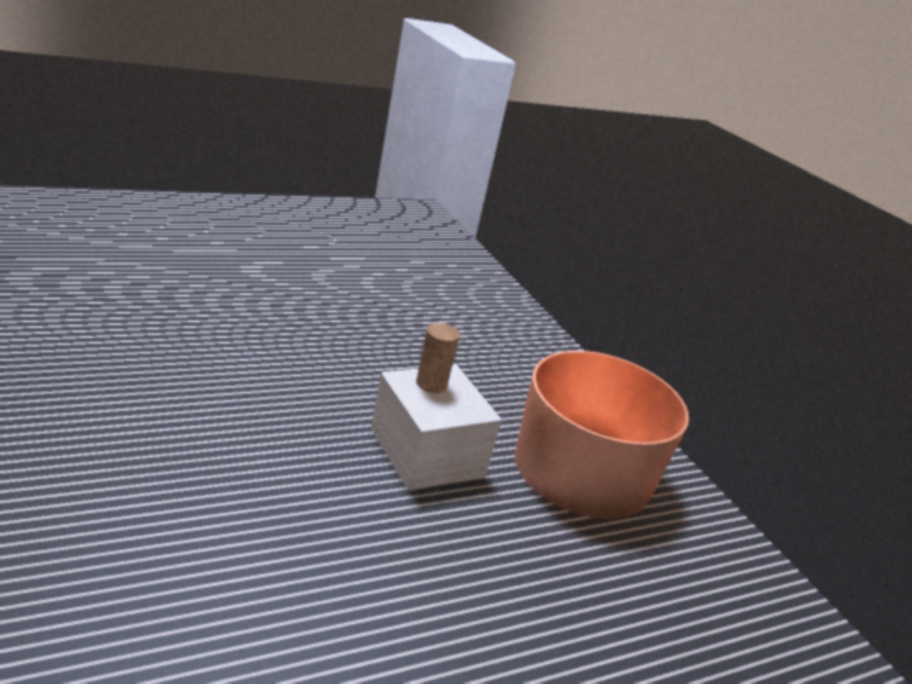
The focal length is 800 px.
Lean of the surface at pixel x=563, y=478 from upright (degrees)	4
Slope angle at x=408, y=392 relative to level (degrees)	0
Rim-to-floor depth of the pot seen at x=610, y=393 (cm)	7
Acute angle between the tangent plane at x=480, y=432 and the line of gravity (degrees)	0
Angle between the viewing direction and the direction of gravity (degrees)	61
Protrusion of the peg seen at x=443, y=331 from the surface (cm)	5
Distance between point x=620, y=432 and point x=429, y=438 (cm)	19
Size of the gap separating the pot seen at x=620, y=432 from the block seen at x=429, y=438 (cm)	3
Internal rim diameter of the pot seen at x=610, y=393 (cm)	11
